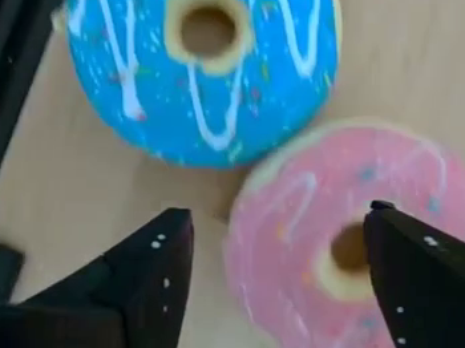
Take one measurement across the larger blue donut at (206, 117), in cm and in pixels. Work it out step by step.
True span ≈ 7.7 cm
Opposite edges: (68, 35), (339, 35)
Span in the image = 339 − 68 = 271 px
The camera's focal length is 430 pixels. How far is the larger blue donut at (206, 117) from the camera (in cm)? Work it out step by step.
Depth = focal length × true span / span in the image = 430 × 7.7 / 271 = 12.2 cm
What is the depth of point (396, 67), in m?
0.152
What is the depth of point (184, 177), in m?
0.151
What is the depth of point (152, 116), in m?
0.122
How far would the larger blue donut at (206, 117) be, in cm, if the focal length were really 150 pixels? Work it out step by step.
Depth = focal length × true span / span in the image = 150 × 7.7 / 271 = 4.3 cm
